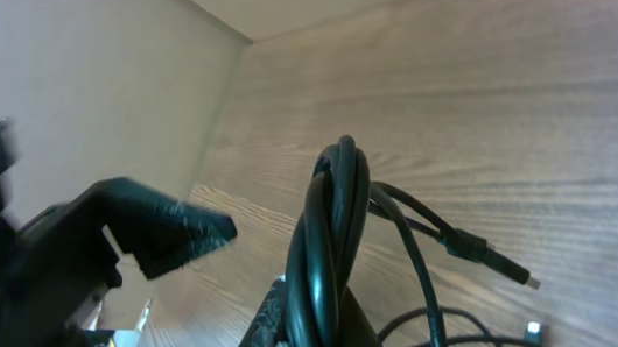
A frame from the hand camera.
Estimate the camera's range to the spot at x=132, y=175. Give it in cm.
Around 88.2 cm
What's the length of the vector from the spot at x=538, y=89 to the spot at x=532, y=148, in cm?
Around 6.6 cm
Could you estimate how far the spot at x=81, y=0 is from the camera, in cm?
Around 77.2 cm
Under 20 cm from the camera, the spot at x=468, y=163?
No
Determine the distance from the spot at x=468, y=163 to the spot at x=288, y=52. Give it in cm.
Around 51.0 cm
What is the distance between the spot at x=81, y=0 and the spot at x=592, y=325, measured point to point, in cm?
Around 96.2 cm
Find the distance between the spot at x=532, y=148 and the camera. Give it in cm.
Around 36.7 cm
